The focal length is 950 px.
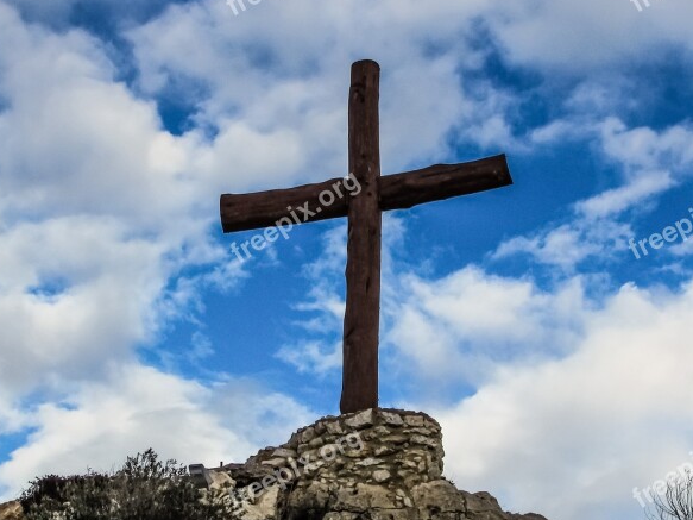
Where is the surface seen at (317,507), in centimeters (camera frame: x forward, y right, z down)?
(1144, -34, 297)

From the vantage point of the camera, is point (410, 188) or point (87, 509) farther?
point (410, 188)

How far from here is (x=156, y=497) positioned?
35.7 feet

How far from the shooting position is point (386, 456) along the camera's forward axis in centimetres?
1168

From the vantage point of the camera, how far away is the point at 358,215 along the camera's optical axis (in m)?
13.1

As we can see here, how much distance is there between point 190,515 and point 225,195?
483 centimetres

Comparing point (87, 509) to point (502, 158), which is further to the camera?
point (502, 158)

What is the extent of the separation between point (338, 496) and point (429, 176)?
180 inches

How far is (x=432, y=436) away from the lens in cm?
1193

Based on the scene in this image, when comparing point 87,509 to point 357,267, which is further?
point 357,267

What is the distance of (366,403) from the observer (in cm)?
1223

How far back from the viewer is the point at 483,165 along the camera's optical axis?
13038 mm

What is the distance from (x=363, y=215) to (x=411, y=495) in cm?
383

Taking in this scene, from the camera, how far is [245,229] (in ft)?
45.1

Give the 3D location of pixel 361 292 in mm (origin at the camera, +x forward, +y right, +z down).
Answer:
(12727, 206, 429)

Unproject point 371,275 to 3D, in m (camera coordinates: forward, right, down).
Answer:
(12.80, 0.34, 0.21)

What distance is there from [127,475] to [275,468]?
6.07 feet

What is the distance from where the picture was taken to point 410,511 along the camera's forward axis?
11.3 meters

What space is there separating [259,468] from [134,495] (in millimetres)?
1951

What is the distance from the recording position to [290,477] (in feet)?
39.2

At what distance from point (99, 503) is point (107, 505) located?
0.82 ft
